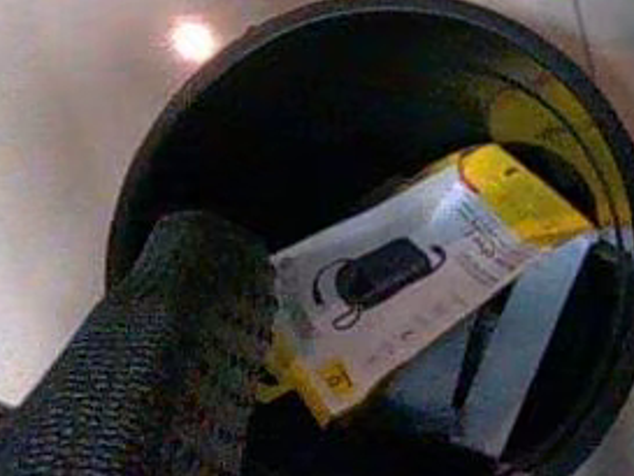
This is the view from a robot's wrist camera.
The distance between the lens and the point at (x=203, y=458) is 7.7 centimeters.
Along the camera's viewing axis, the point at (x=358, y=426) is 50.8 centimeters out.
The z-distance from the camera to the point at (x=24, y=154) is 75.4 centimeters.
